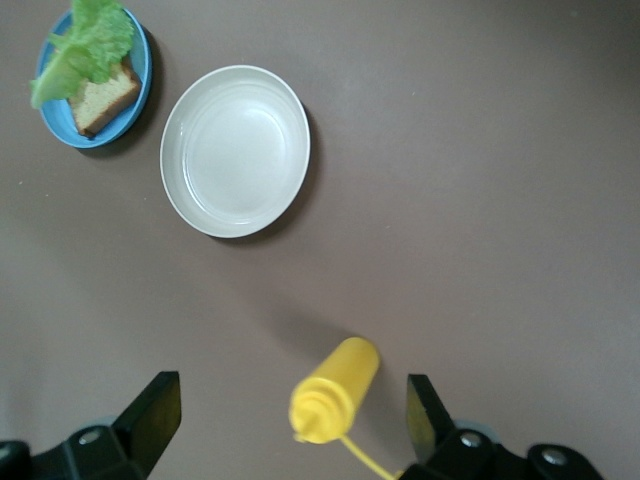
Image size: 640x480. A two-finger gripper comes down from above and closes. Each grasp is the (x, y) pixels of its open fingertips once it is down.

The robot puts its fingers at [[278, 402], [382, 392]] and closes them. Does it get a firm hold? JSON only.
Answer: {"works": true}

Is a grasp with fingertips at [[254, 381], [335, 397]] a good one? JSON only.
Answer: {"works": false, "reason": "finger_hits_object"}

